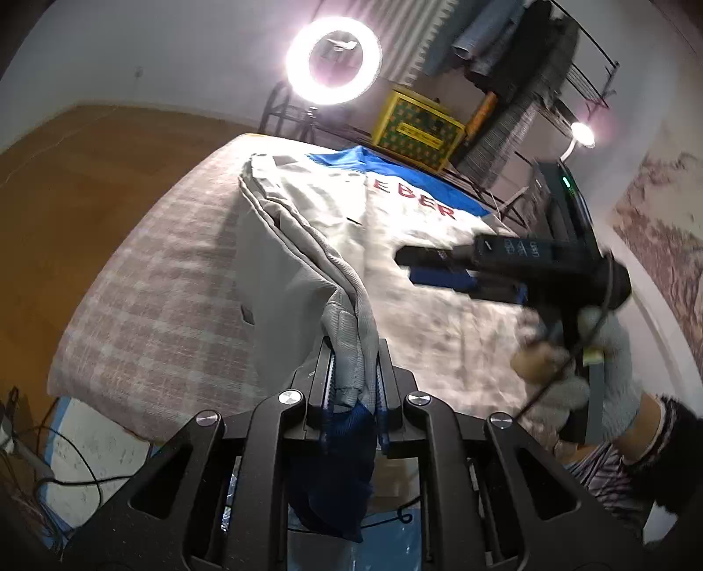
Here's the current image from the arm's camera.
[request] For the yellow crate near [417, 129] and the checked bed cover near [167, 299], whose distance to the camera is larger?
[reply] the yellow crate
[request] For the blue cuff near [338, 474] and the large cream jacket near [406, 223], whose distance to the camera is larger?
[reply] the large cream jacket
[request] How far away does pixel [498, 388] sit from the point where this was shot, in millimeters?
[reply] approximately 283 mm
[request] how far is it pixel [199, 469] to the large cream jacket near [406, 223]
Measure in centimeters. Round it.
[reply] approximately 47 cm
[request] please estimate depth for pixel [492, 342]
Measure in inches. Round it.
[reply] approximately 13 in
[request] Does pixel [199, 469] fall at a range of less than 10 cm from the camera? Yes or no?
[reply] yes
